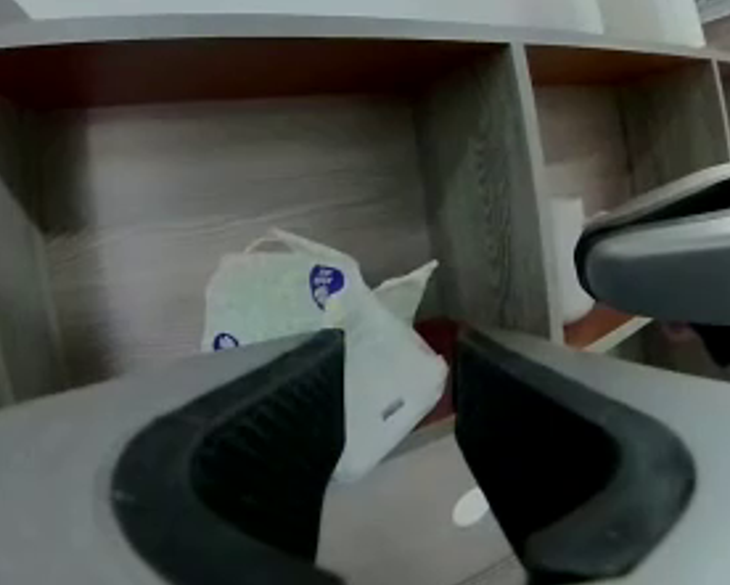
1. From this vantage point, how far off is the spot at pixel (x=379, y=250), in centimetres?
33.1 centimetres
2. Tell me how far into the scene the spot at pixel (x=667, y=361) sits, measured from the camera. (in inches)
18.5 inches
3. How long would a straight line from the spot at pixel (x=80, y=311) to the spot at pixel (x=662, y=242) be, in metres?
0.329 metres
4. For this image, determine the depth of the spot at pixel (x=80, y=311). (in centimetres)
26.4 centimetres
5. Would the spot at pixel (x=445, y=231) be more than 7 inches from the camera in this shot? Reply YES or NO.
YES
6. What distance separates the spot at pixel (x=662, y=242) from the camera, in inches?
4.0 inches
